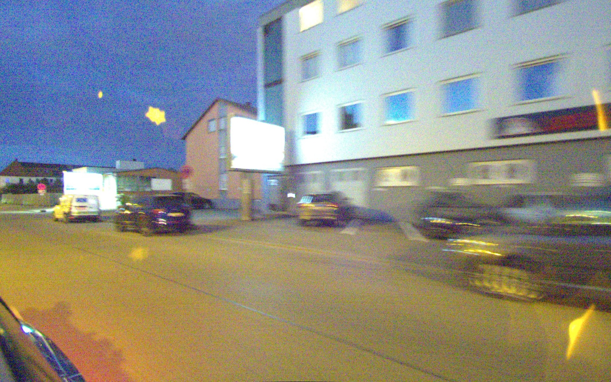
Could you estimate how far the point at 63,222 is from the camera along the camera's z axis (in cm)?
1948

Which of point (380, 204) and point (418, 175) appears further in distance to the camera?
point (380, 204)

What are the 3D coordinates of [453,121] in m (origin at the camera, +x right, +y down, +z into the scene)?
(6.44, -2.82, 13.41)

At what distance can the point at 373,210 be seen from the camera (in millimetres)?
16094

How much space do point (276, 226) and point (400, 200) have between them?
19.8 feet

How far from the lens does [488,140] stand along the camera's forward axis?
12579 millimetres

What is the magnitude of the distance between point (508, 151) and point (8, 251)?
16.8m

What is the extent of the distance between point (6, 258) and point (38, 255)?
22.6 inches

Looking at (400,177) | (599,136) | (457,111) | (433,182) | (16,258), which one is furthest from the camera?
(400,177)

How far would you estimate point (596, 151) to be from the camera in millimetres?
10675

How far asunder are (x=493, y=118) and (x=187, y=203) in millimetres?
12716

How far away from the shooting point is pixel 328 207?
12.9m

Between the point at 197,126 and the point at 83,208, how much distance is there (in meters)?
16.8

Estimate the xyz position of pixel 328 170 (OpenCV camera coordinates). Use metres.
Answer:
(1.57, -1.09, 17.94)

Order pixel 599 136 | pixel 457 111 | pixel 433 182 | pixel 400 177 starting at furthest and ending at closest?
pixel 400 177 > pixel 433 182 > pixel 457 111 > pixel 599 136

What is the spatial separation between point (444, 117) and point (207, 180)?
25.1 meters

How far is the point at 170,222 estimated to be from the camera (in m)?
12.4

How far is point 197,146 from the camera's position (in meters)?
34.3

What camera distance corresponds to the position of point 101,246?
9.41 m

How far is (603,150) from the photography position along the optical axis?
10.6 metres

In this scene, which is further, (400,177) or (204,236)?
(400,177)

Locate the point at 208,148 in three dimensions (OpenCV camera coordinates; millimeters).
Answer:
(-9490, -4145, 32773)

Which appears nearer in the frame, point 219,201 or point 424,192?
point 424,192
